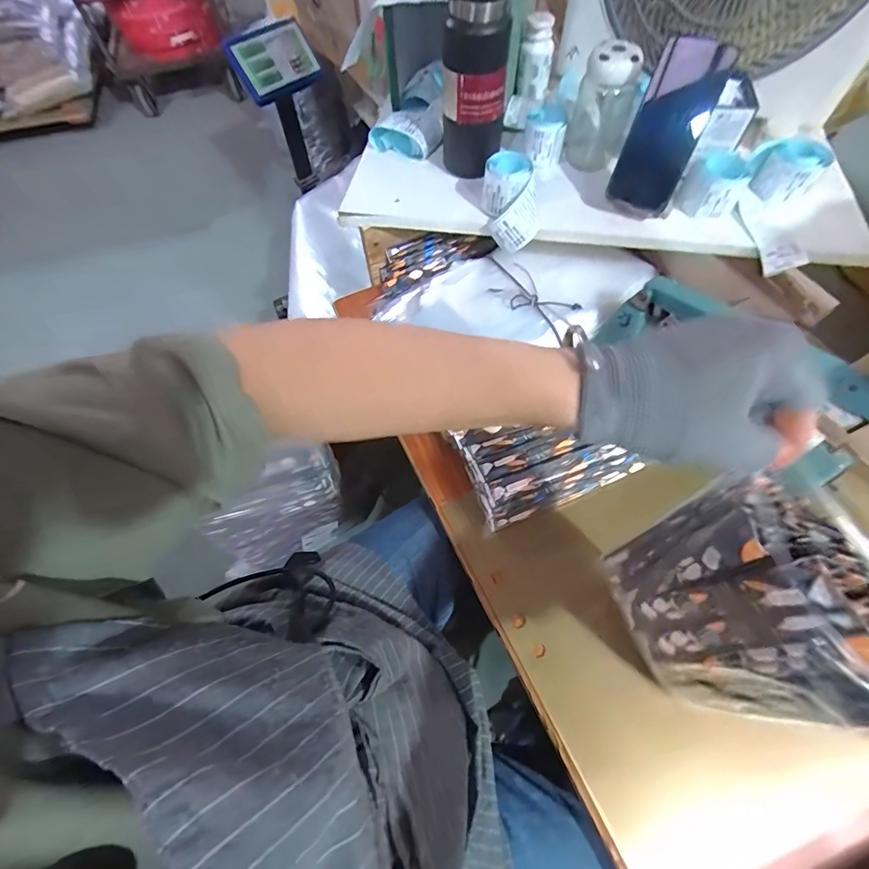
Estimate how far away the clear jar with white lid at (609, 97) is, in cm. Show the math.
Edge pixels: (623, 39), (583, 171)
Real size ≈ 18.8 cm
Size in pixels = √((623 - 583)² + (171 - 39)²) = 138 px
Focal length ≈ 430 px
Depth = focal length · real size / size in pixels = 430 · 18.8 / 138 = 58.6 cm
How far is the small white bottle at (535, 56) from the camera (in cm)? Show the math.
Edge pixels: (544, 11), (530, 101)
Real size ≈ 13.8 cm
Size in pixels = √((544 - 530)² + (101 - 11)²) = 91 px
Depth = focal length · real size / size in pixels = 430 · 13.8 / 91 = 65.2 cm
